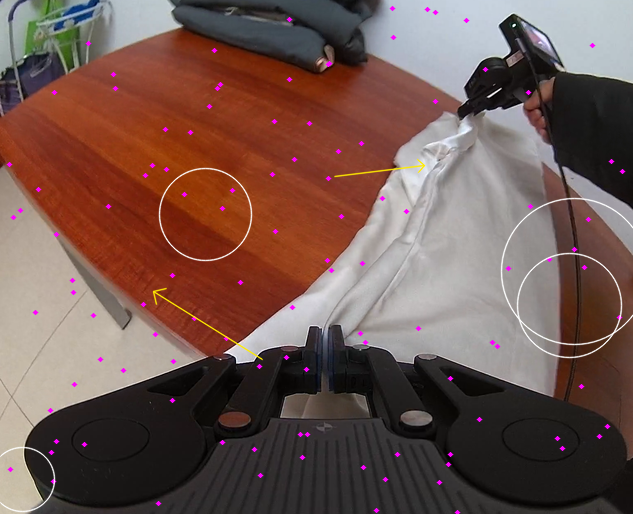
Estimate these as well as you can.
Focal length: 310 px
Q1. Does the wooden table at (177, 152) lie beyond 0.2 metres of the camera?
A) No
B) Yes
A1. B

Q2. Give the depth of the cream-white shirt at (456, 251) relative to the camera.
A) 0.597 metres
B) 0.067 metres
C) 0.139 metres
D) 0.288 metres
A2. D

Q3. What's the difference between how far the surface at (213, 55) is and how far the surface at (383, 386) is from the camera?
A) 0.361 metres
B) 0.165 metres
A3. A

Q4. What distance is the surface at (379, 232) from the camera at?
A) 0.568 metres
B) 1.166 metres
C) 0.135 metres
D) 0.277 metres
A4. D

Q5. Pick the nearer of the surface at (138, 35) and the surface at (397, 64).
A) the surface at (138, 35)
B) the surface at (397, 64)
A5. B

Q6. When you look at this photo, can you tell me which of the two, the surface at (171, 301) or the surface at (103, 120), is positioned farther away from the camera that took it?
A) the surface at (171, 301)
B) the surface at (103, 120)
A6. B

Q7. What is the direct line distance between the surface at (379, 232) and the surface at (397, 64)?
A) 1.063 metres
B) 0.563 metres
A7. B

